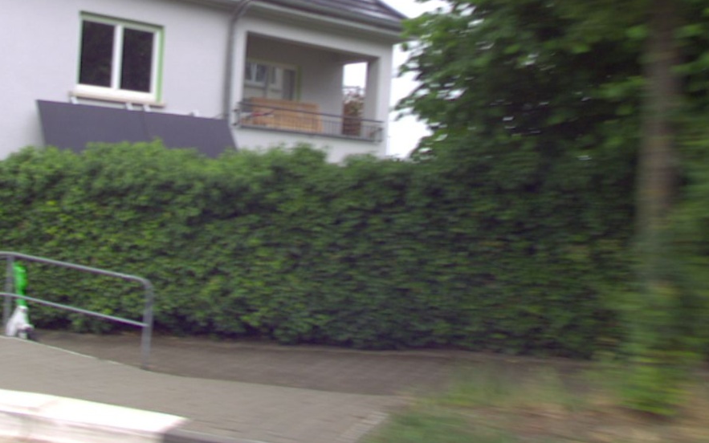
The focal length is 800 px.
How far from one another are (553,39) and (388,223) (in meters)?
2.69

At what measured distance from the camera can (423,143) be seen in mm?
12169

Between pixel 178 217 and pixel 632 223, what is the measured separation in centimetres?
520

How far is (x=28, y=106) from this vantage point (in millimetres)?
11996

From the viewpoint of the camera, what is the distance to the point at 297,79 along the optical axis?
18.0 metres

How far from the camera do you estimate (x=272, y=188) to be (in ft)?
32.4

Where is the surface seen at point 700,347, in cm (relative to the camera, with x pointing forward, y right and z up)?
(875, 333, -119)

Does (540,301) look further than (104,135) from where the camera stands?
No

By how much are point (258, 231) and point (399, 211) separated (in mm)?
1726

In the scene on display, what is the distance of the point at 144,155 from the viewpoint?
10.3 metres

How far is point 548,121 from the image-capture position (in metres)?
10.2

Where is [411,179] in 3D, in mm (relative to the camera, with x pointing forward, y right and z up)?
(9913, 652, 492)

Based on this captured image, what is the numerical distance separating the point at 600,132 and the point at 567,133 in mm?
375

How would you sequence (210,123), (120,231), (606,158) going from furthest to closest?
(210,123) → (120,231) → (606,158)

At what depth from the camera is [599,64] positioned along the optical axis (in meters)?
10.2

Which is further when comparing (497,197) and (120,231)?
(120,231)

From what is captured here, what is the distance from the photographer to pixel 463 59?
29.7 feet

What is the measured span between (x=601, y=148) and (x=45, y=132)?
306 inches

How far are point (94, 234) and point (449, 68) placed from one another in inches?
197

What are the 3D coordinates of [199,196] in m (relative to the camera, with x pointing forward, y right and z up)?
(9.98, -1.95, 0.31)

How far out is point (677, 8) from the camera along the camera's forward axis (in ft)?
17.6

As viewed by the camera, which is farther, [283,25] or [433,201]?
[283,25]

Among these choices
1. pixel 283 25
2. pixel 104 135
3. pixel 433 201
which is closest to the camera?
pixel 433 201
